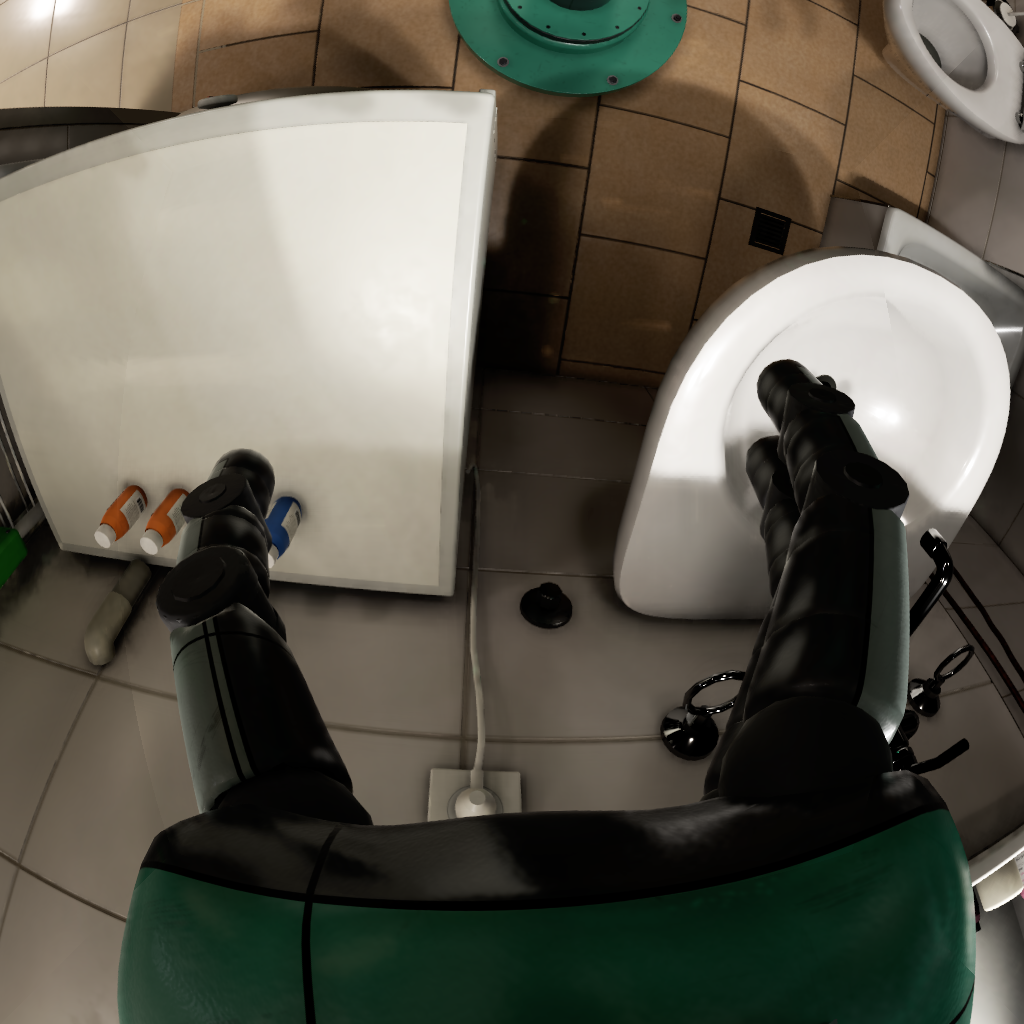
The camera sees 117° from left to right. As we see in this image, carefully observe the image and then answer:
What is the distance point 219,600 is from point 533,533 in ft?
2.221

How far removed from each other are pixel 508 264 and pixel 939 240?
3.609ft

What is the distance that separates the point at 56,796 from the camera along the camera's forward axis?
302 mm

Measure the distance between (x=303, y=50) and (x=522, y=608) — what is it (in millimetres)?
1313

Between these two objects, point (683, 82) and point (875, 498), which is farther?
point (683, 82)

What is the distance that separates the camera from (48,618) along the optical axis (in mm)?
468

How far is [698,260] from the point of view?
43.85 inches

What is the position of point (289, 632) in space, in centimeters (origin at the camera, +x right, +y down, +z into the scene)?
(-26.2, 14.2, 54.2)

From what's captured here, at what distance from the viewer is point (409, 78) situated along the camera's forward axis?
83.2 centimetres

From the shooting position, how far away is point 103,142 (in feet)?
0.844

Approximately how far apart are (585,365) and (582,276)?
0.243 meters

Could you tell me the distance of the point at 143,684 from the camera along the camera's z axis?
0.440 metres

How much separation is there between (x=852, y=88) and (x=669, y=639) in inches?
58.18

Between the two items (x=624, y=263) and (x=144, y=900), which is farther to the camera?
(x=624, y=263)

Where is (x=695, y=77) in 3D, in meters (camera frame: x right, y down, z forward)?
(0.437, -1.034, 0.823)

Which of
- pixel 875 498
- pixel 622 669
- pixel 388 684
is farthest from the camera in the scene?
pixel 622 669

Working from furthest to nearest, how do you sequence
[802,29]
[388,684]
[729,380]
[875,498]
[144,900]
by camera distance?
[802,29] > [388,684] > [729,380] > [875,498] > [144,900]

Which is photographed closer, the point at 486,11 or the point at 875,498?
the point at 875,498

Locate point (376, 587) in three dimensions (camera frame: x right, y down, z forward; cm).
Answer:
(-16.1, 9.0, 57.9)

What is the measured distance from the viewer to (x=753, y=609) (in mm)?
619

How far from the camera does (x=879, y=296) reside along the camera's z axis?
14.92 inches

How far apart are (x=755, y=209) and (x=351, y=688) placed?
1.356 m

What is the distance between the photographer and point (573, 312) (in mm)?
1203
